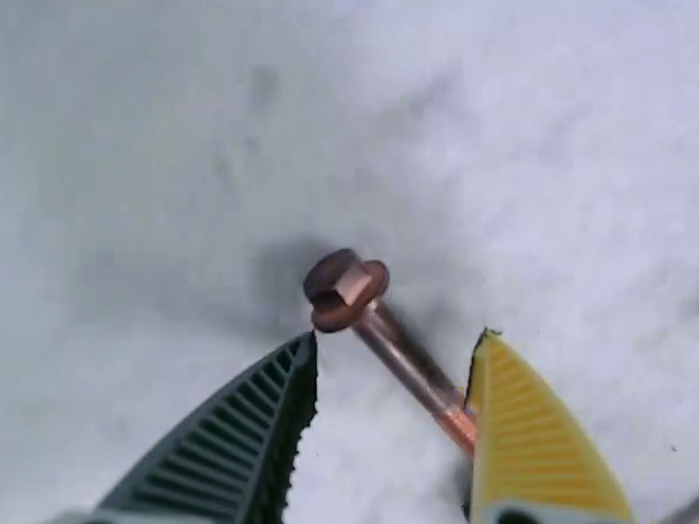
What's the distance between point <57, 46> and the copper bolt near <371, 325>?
~9.1 cm
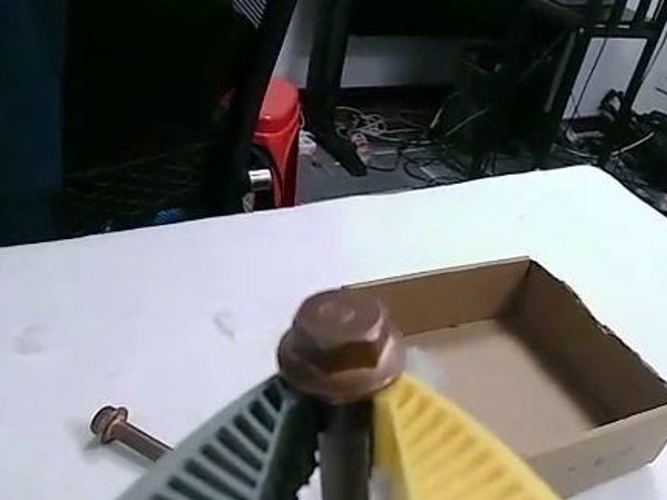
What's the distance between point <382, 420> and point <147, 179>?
~70.6 cm
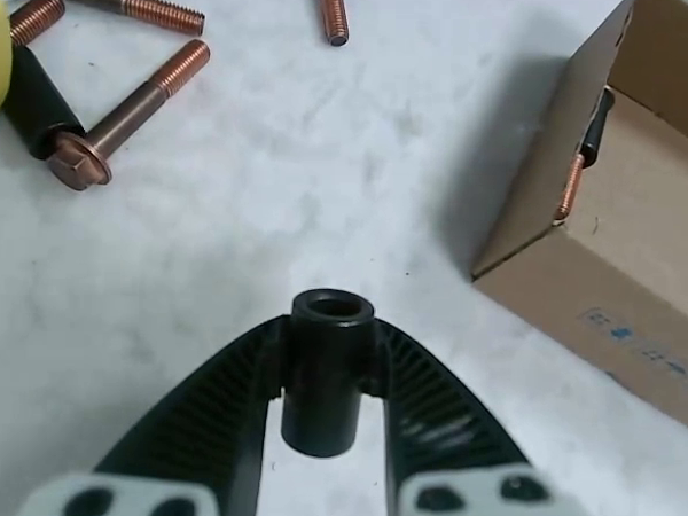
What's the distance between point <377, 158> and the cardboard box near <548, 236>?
~7.8 cm
